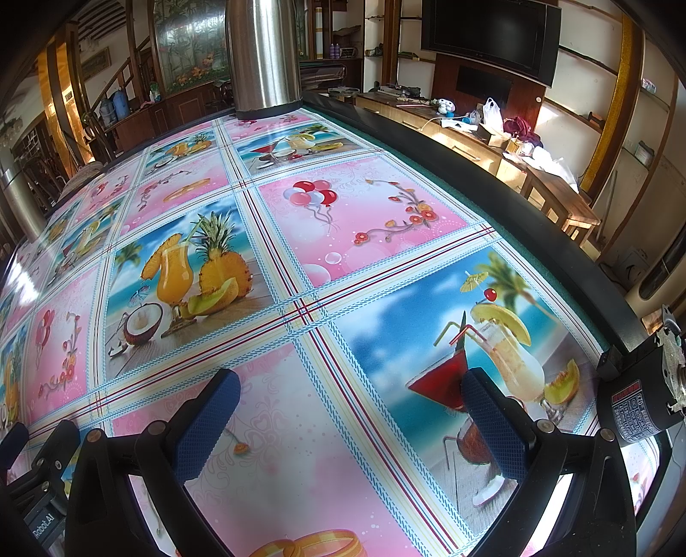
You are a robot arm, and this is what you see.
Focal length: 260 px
1. Give me the depth of the spot at <266, 218>. (in mm)
185
2. Give me the range from the camera to the spot at <260, 102>. (in mm)
347
3. Check whether the spot at <431, 220> lies at a greater depth than the spot at <431, 175>. Write 1 for yes and 0 for no.
0
